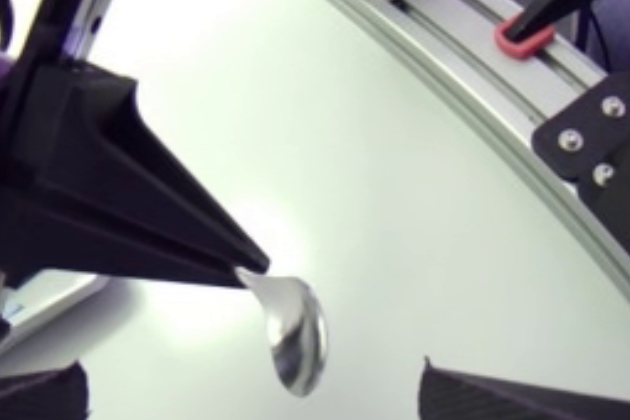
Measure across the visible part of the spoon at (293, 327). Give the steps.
Real span ≈ 3.3 cm
Edges: (274, 277), (316, 386)
Apparent span = √((316 − 274)² + (386 − 277)²) = 117 px
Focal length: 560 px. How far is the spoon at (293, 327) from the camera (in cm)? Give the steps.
Distance from the camera = focal length × real span ÷ apparent span = 560 × 3.3 ÷ 117 = 15.8 cm
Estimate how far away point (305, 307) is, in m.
0.15
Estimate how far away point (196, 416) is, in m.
0.34
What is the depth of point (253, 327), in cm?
34.9
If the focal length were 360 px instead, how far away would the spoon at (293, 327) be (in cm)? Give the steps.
Distance from the camera = focal length × real span ÷ apparent span = 360 × 3.3 ÷ 117 = 10.2 cm
